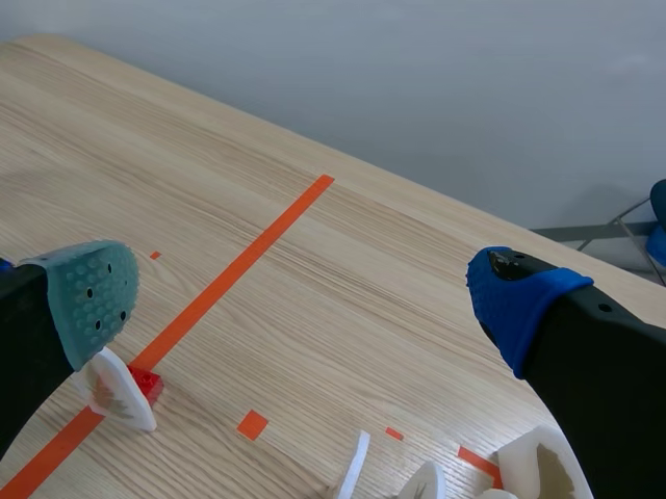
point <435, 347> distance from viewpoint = 41.4 cm
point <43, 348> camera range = 8.3 cm
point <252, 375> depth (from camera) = 37.1 cm
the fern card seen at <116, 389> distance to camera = 28.5 cm
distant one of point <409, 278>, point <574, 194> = point <574, 194>
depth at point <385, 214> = 53.7 cm
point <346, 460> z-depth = 33.3 cm
